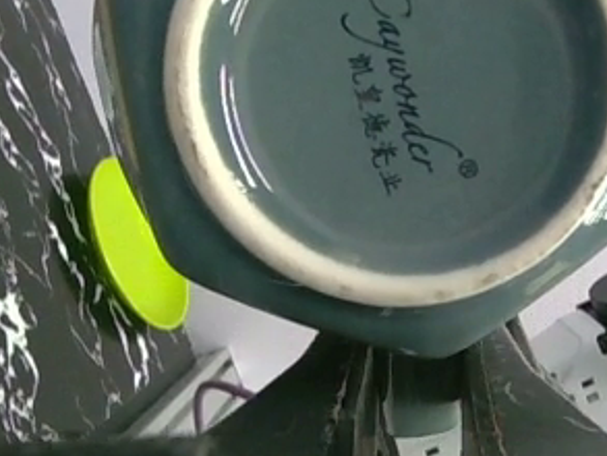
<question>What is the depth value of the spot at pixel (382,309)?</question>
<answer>The depth is 91 mm.</answer>
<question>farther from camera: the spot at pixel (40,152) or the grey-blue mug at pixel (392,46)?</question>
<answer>It would be the spot at pixel (40,152).</answer>
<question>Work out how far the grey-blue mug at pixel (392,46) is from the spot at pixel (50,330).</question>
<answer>Approximately 520 mm.</answer>
